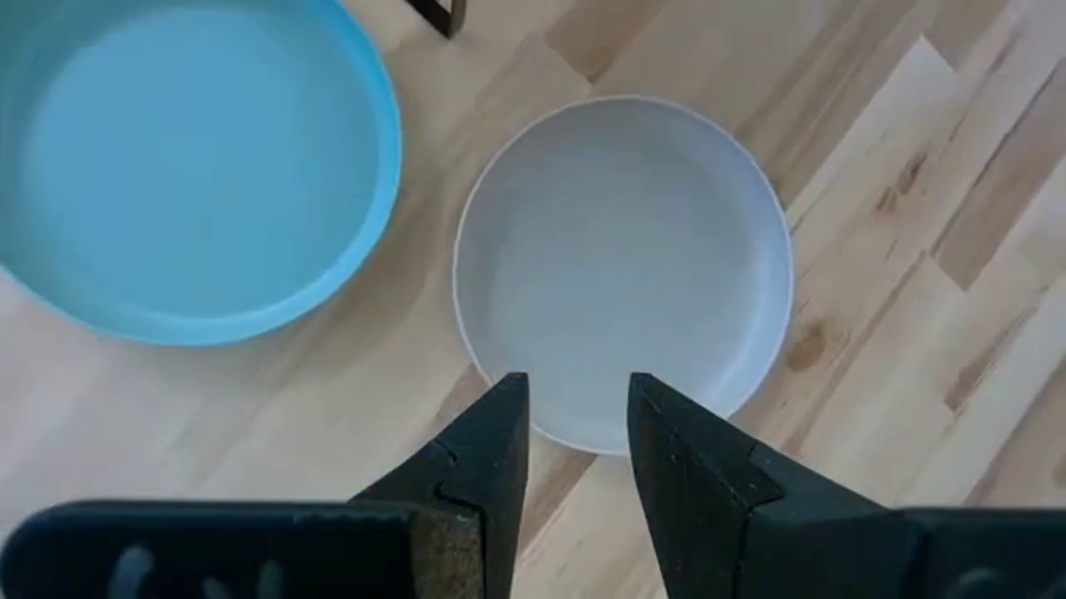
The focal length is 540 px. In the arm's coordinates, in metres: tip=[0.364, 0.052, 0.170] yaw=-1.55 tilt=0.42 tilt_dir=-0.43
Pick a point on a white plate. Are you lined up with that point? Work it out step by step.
White plate: pixel (623, 273)
Where the gripper would land: (492, 349)
Offset right in the image: about 0.074 m
Offset up in the image: about 0.040 m
Image right, in the arm's axes = (cos(yaw), sin(yaw)) = (cos(-1.55), sin(-1.55)) = (0.021, -1.000)
Image up, in the arm's axes = (-sin(yaw), cos(yaw)) = (1.000, 0.021)
Move = offset right * image right + offset up * image up = 0.074 * (0.021, -1.000) + 0.040 * (1.000, 0.021) = (0.042, -0.073) m
New position = tip + move = (0.364, 0.052) + (0.042, -0.073) = (0.406, -0.021) m
Distance to move = sqrt(0.042^2 + (-0.073)^2) = 0.084 m
Lined up (within 0.02 m)? 0.084 >= 0.02, so no
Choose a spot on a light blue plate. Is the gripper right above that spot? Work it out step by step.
Light blue plate: pixel (202, 140)
Where the gripper would land: (492, 349)
Offset right in the image: about -0.140 m
Offset up in the image: about 0.102 m
Image right, in the arm's axes = (cos(yaw), sin(yaw)) = (cos(-1.55), sin(-1.55)) = (0.021, -1.000)
Image up, in the arm's axes = (-sin(yaw), cos(yaw)) = (1.000, 0.021)
Move = offset right * image right + offset up * image up = -0.140 * (0.021, -1.000) + 0.102 * (1.000, 0.021) = (0.099, 0.142) m
New position = tip + move = (0.364, 0.052) + (0.099, 0.142) = (0.463, 0.194) m
Distance to move = sqrt(0.099^2 + 0.142^2) = 0.173 m
Lined up (within 0.02 m)? 0.173 >= 0.02, so no
